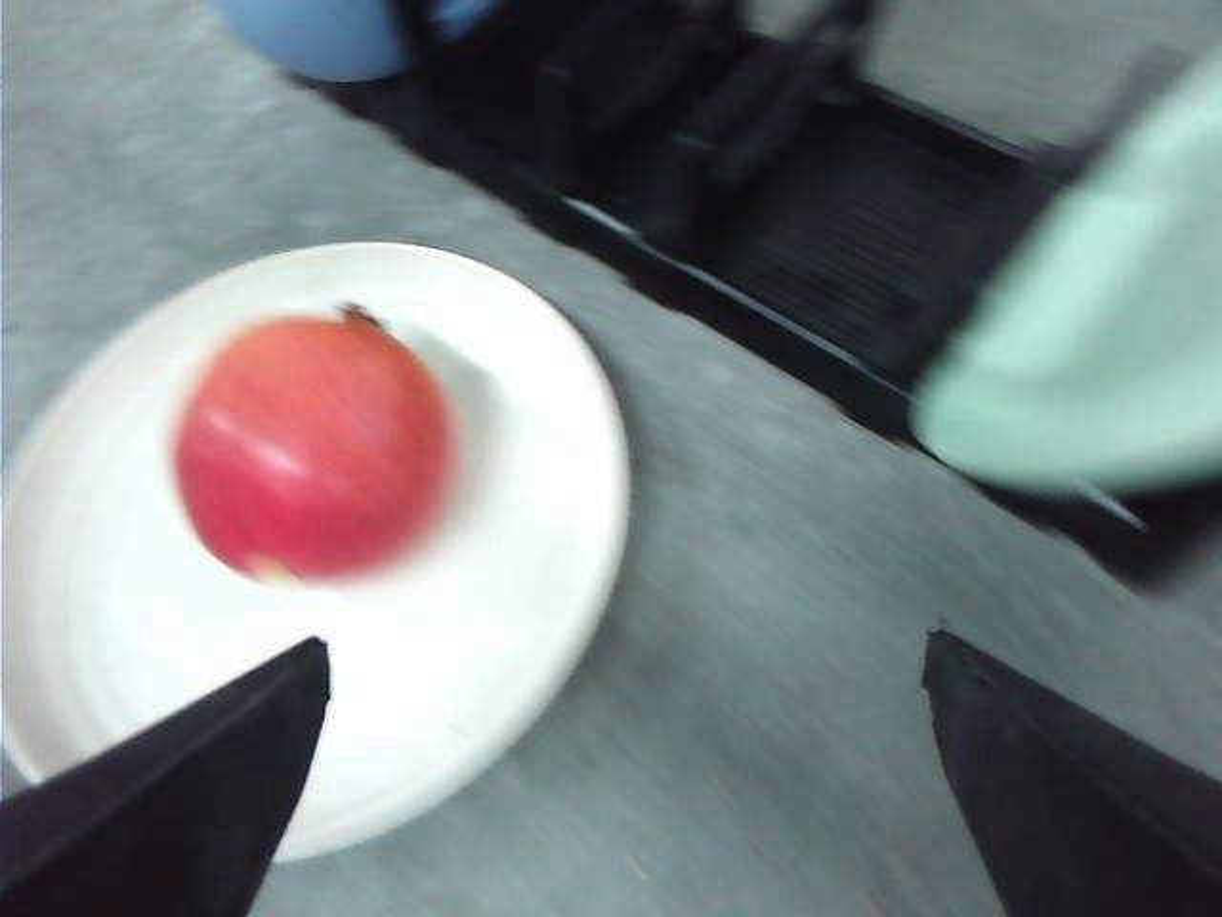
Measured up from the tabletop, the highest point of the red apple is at 84 millimetres.
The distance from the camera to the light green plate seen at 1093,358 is 214 millimetres.
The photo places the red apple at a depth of 214 millimetres.
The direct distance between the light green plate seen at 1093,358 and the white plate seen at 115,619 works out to 300 millimetres.
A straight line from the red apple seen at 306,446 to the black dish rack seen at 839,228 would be 203 millimetres long.
